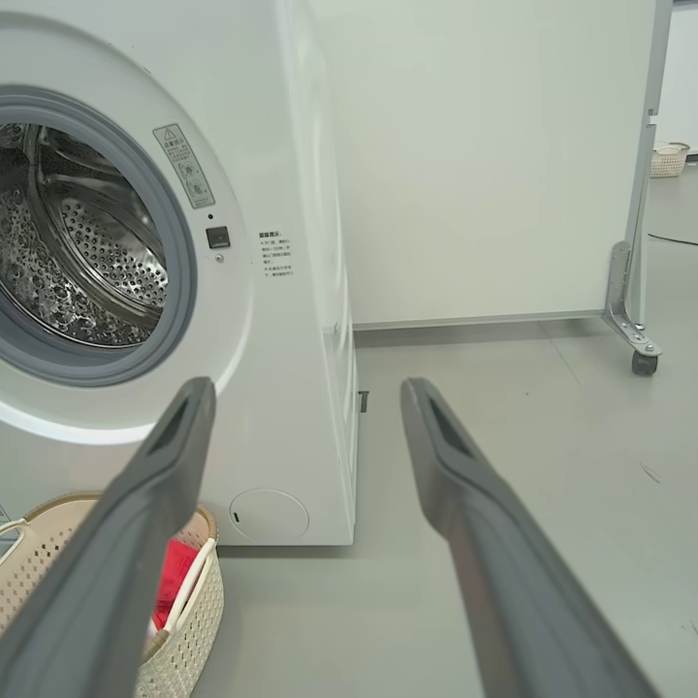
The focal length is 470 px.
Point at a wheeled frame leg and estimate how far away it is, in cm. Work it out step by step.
Position in the image: (645, 360)
Opposite edges: (611, 259), (644, 374)
Span in pixels = sqrt((644 - 611)**2 + (374 - 259)**2) = 120 px
Real span ~ 25.7 cm
Distance = focal length * real span / span in pixels = 470 * 25.7 / 120 = 100.7 cm
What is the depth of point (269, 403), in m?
0.579
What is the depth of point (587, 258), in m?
1.010
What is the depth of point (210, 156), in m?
0.454
